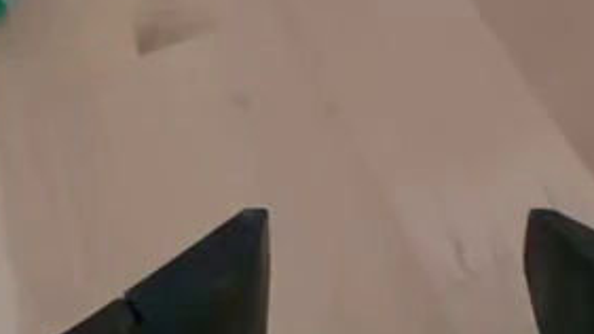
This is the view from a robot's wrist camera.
Please tell me the depth of the spot at pixel column 313, row 102 as seen from the camera.

It's about 7.4 inches away.

Depth comparison between the spot at pixel column 201, row 288 and the spot at pixel column 457, row 311: which is farther?

The farther one is the spot at pixel column 457, row 311.

how far between the spot at pixel column 537, row 258 and the spot at pixel column 457, row 311

Close to 2.2 inches.

